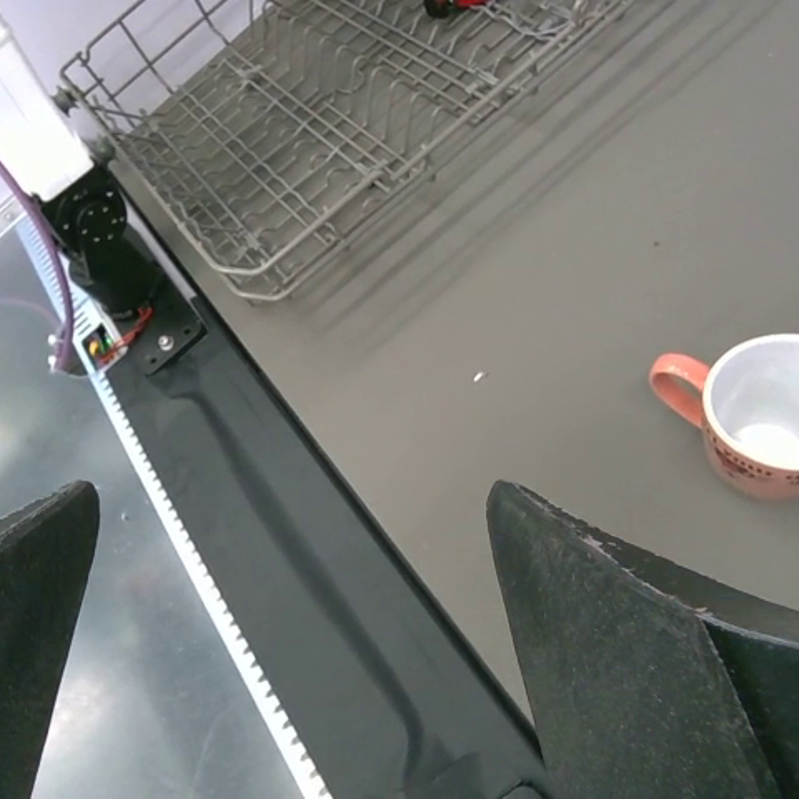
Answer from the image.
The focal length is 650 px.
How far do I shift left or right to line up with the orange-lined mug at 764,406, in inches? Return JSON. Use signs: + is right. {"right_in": 10.0}
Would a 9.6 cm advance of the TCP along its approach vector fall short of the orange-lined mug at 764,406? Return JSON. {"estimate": true}
